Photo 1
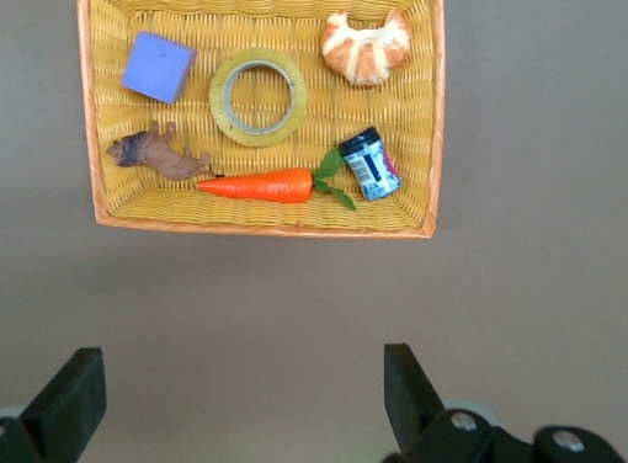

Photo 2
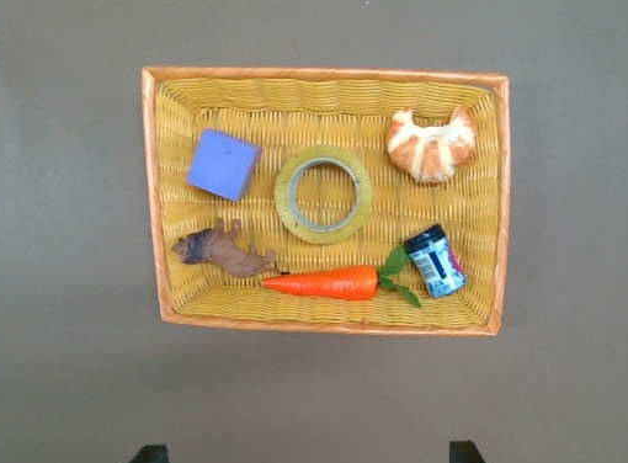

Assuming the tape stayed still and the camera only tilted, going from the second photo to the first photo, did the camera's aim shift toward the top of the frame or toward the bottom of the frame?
toward the bottom of the frame
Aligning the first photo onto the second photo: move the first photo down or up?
down
